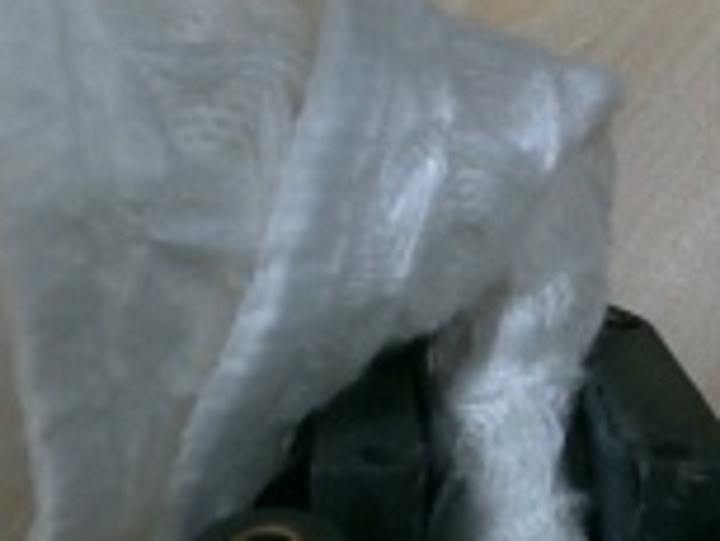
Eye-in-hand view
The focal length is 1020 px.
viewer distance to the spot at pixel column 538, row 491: 83 millimeters
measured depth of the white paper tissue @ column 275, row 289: 81 millimeters
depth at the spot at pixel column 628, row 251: 147 millimeters
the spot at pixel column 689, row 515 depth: 74 millimeters
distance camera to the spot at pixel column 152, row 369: 83 millimeters
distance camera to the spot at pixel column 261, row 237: 83 millimeters
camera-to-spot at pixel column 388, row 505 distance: 76 millimeters
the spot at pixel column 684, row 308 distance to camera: 140 millimeters
